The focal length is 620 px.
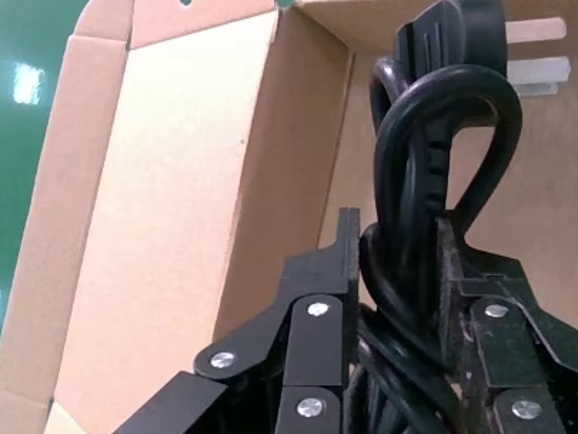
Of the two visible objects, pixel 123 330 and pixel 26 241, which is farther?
pixel 26 241

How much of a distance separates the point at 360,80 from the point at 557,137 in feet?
0.321

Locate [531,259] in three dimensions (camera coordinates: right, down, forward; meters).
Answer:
(0.098, 0.017, 0.240)

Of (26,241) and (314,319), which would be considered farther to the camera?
(26,241)

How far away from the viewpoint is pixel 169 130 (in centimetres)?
32.9

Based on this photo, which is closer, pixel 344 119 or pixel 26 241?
pixel 344 119

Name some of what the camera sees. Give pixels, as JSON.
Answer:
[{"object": "coiled power cord", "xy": [443, 120]}]

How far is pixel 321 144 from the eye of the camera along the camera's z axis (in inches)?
11.52

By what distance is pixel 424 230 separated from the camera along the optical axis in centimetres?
15.5

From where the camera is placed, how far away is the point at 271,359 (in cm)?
11.3

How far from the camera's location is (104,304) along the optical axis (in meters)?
0.359

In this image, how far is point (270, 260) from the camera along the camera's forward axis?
0.928ft

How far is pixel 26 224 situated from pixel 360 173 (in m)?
0.235

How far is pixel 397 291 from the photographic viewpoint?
158 mm

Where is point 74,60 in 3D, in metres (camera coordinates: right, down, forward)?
(-0.133, -0.098, 0.410)

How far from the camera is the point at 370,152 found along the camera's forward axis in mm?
288

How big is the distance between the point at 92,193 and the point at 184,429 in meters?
0.313

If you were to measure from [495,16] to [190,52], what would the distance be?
0.205 m
